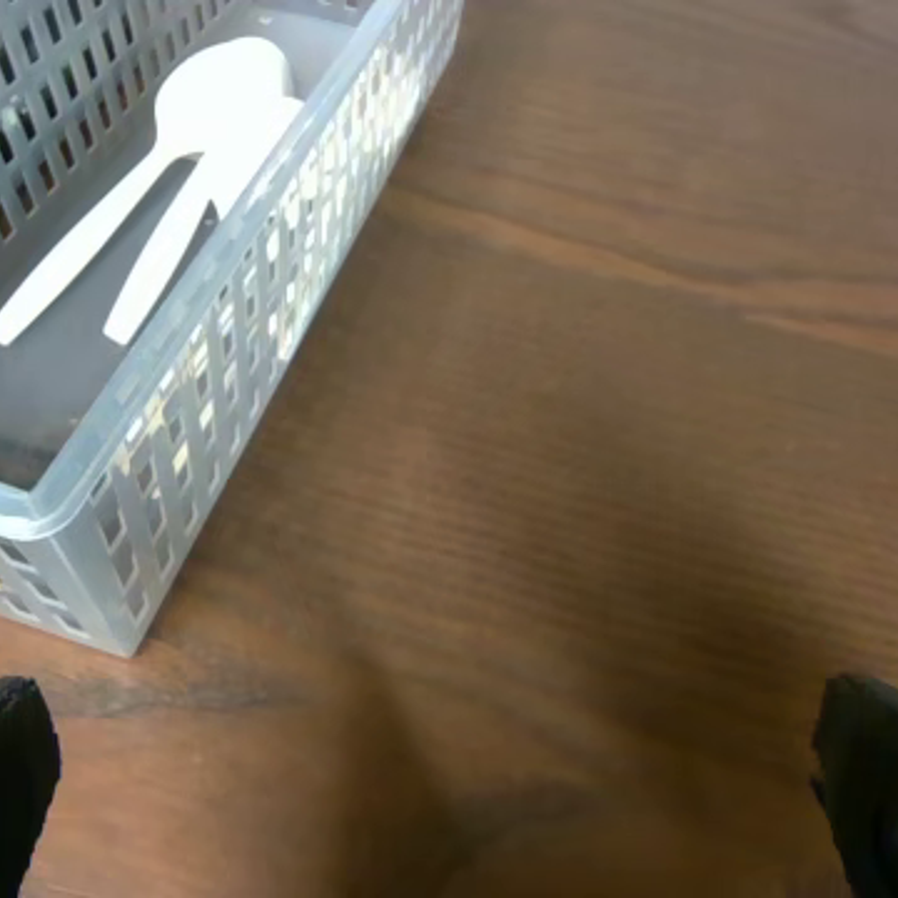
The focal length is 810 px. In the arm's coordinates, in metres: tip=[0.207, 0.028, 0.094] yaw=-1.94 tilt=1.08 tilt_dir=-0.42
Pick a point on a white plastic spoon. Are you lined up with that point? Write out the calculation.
White plastic spoon: at (230, 163)
Going straight down, the gripper lands at: (378, 888)
Offset right in the picture ≈ -0.065 m
Offset up in the picture ≈ 0.241 m
Picture right, in the arm's axes = (cos(yaw), sin(yaw)) = (cos(-1.94), sin(-1.94)) = (-0.361, -0.933)
Picture up, in the arm's axes = (-sin(yaw), cos(yaw)) = (0.933, -0.361)
Move = offset right × picture right + offset up × picture up = -0.065 × (-0.361, -0.933) + 0.241 × (0.933, -0.361) = (0.248, -0.026) m
Target = tip + move = (0.207, 0.028) + (0.248, -0.026) = (0.455, 0.002) m
Length of the move = √(0.248² + (-0.026)²) = 0.249 m
Lined up (within 0.02 m)? 0.249 ≥ 0.02, so no
